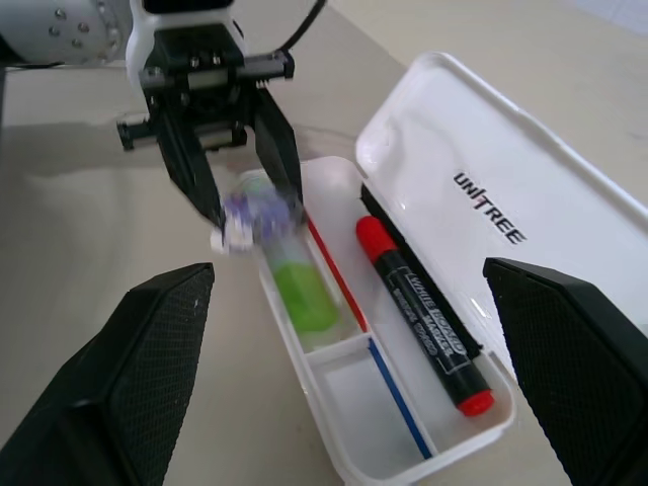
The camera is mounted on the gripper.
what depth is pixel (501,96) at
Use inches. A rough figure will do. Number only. 8
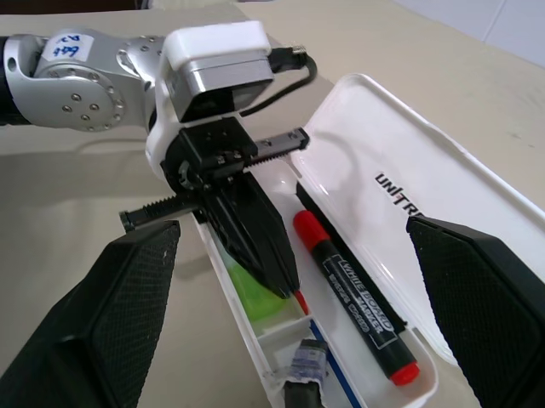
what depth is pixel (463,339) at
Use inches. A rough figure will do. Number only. 3
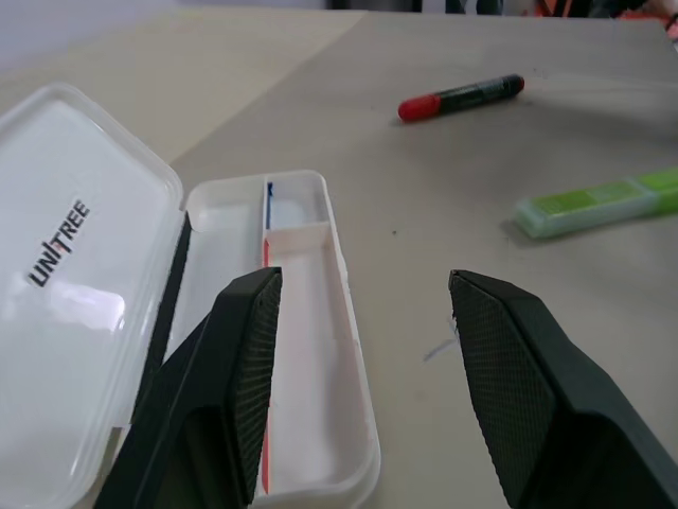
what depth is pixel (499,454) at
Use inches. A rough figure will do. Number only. 3
